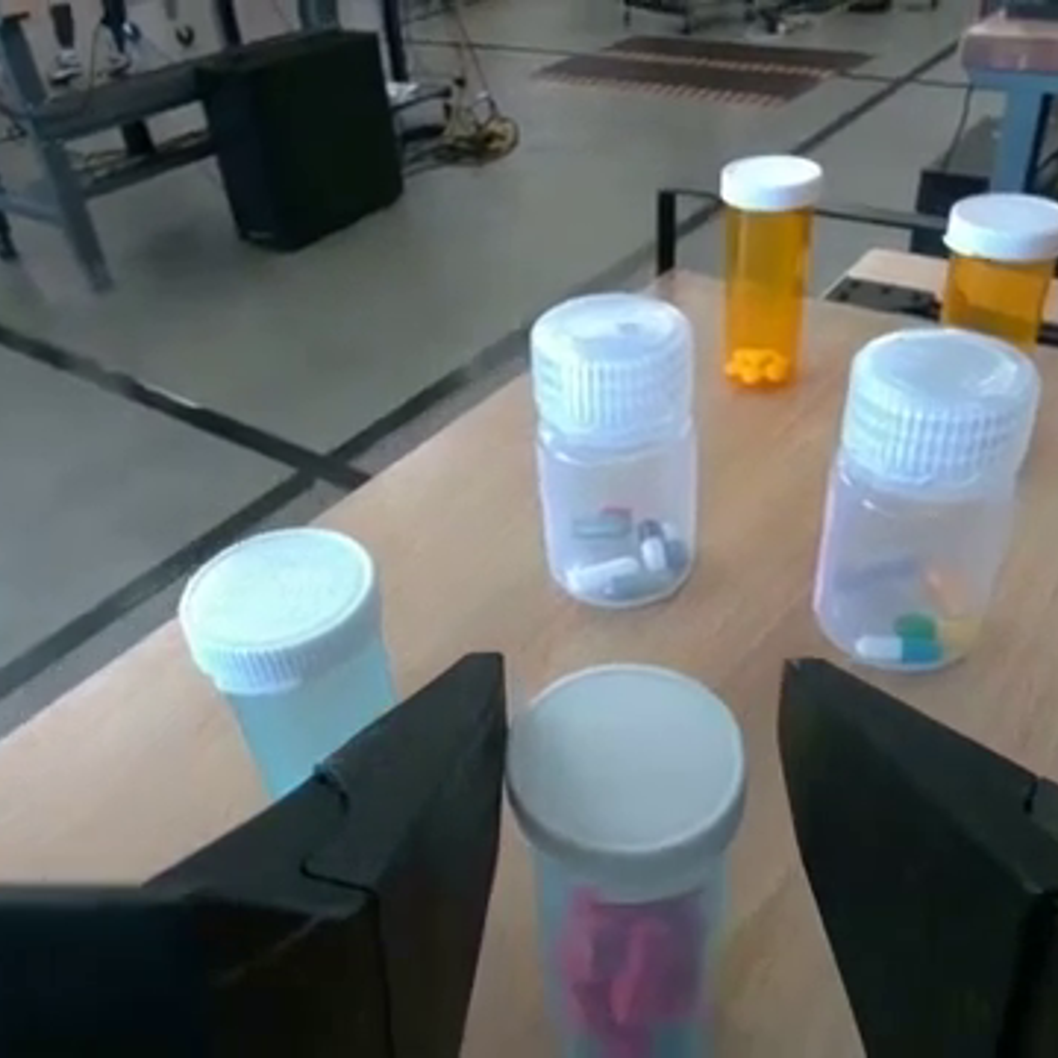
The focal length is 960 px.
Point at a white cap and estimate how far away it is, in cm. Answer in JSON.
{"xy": [277, 612], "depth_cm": 12.4}
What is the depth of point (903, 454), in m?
0.171
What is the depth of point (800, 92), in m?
3.744
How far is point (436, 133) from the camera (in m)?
3.566
